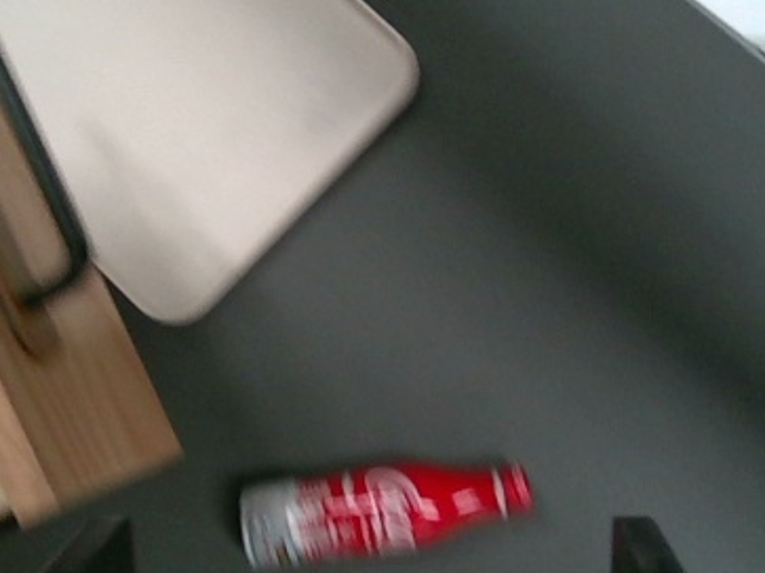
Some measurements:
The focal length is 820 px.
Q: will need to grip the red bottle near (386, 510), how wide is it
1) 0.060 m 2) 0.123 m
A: 1
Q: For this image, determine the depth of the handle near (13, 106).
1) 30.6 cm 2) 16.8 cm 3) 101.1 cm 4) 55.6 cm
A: 1
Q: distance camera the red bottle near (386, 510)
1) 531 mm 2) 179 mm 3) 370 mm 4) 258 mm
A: 1
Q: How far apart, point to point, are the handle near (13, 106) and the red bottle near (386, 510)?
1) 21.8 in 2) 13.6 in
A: 2
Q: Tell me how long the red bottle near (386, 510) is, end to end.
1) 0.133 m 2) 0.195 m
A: 2
